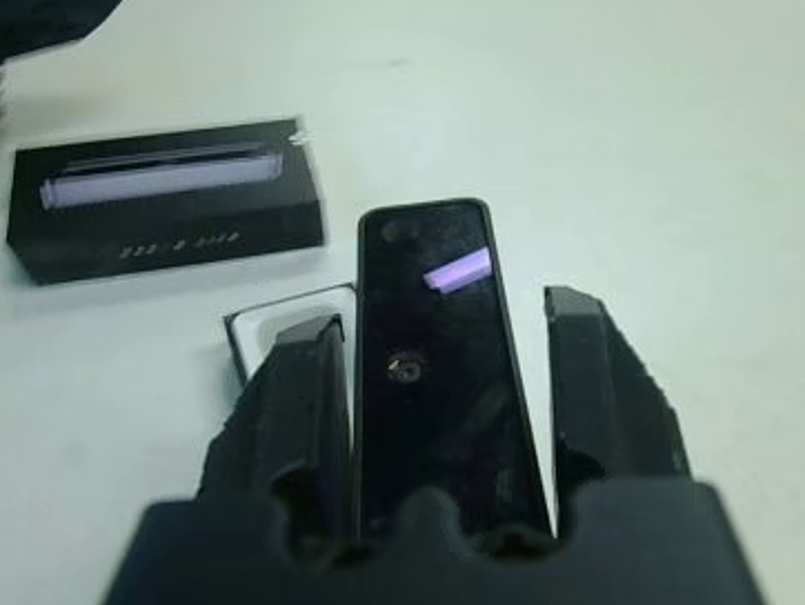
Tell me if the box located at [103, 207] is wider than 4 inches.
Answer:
No
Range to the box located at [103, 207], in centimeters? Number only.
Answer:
23.1
